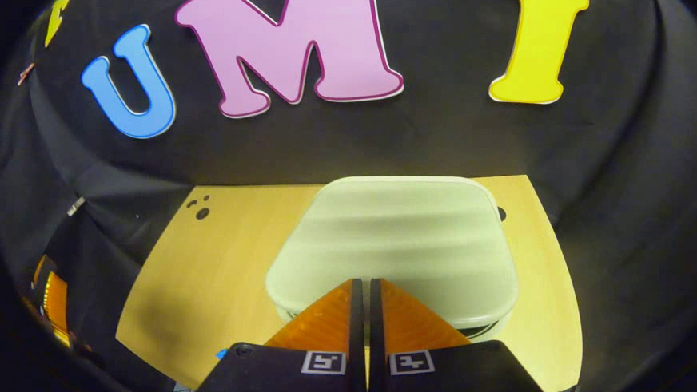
Q: Which has the larger distance to the camera, the surface at (256,327) or the surface at (229,7)? Return JSON.
A: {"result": "surface at (256,327)"}
Q: Determine the additional camera distance of the surface at (312,29) over the surface at (353,300). Use mm. Return JSON.
A: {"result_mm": 181}
Q: Which one is deeper in the image, the surface at (316,334) or the surface at (420,248)? Return JSON.
A: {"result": "surface at (420,248)"}
Q: What is the depth value of the surface at (504,23) in mm? Return JSON.
A: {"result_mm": 242}
Q: Estimate how far the surface at (229,7) lies from the surface at (420,248) in the physical scene. Use mm. Return JSON.
A: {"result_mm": 441}
